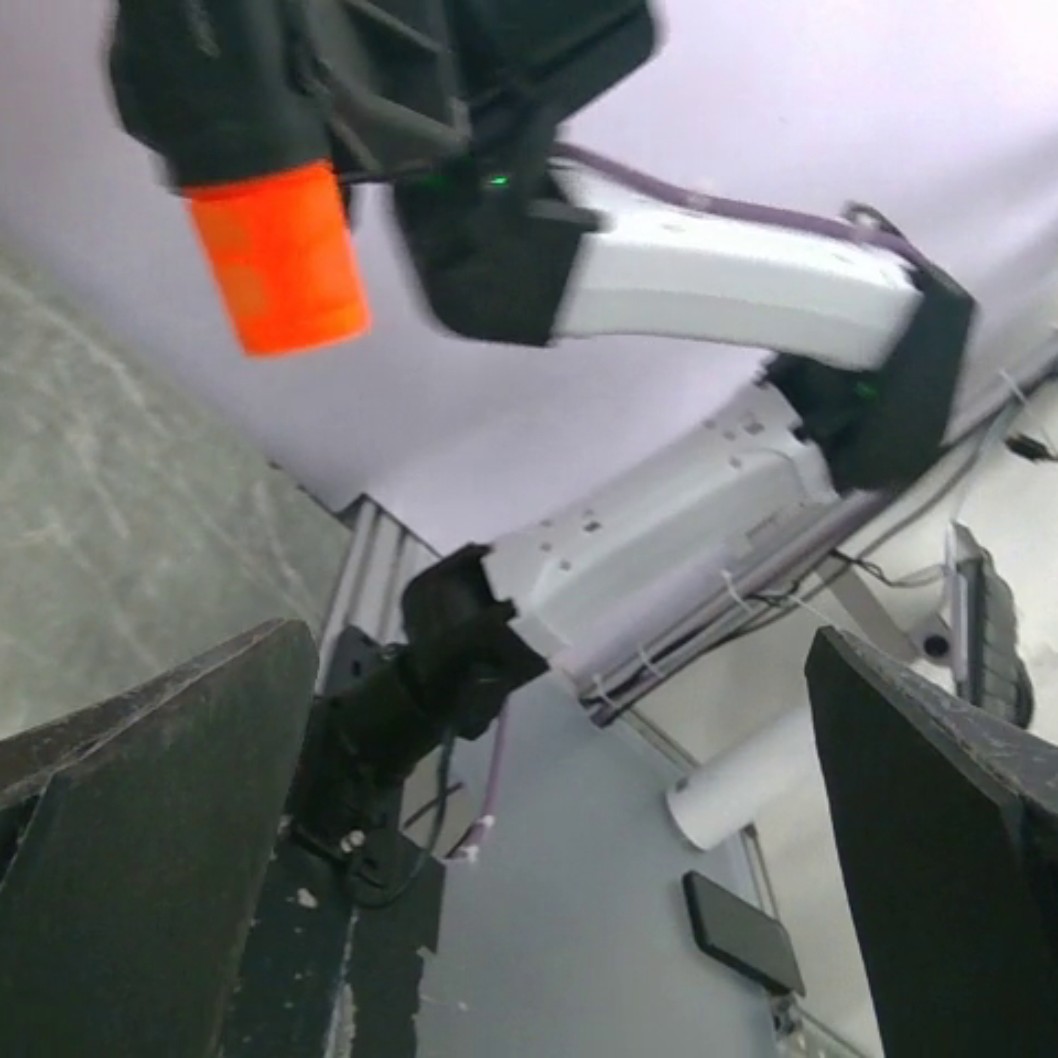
narrower than 6cm, the cap at column 270, row 221? Return a boolean.
True
Let me know the depth of the cap at column 270, row 221. Tell me briefly.
About 17.1cm.
